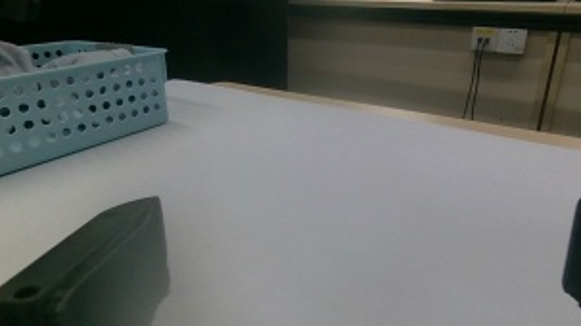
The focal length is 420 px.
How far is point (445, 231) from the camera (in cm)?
28.2
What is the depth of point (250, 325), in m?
0.207
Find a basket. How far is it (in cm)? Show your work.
Position in the image: (4, 123)
Opposite edges: (32, 73), (50, 157)
Size in the image = √((50 − 32)² + (157 − 73)²) = 86 px
True size ≈ 7.7 cm
Depth = focal length × true size ÷ size in the image = 420 × 7.7 ÷ 86 = 37.6 cm
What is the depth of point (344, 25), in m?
1.603
